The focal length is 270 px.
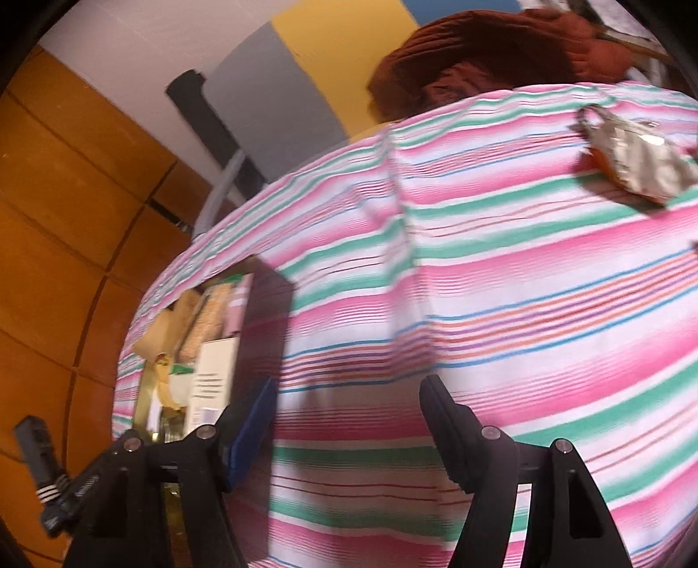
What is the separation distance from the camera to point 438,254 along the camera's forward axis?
0.19 meters

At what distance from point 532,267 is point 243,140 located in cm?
102.1

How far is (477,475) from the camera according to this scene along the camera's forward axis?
5.5 cm

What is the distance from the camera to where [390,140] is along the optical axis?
0.30 meters

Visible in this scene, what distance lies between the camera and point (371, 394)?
171mm

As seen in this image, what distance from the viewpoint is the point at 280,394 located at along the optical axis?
0.672 feet

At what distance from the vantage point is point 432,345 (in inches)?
6.15

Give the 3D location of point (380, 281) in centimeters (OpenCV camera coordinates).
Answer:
(2.5, -0.2, 21.9)

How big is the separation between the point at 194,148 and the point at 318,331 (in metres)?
1.43

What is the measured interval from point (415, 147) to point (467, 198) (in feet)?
0.37

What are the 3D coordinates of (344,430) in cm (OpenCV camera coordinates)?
(-0.3, 9.8, 16.4)

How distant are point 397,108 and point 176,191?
1.09m

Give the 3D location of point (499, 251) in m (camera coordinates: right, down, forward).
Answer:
(0.105, -0.024, 0.168)

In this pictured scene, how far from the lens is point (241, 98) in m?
0.73

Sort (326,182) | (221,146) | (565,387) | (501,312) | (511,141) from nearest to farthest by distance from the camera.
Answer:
1. (565,387)
2. (501,312)
3. (511,141)
4. (326,182)
5. (221,146)

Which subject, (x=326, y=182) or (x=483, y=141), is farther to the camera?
(x=326, y=182)

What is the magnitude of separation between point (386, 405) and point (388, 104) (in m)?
0.79

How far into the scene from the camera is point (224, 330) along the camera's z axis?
20.8cm

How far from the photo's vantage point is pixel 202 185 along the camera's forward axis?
1268 millimetres

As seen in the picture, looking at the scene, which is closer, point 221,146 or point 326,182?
point 326,182

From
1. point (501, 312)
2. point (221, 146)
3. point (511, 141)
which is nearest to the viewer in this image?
point (501, 312)

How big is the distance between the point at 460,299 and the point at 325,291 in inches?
4.55

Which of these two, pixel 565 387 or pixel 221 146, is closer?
pixel 565 387
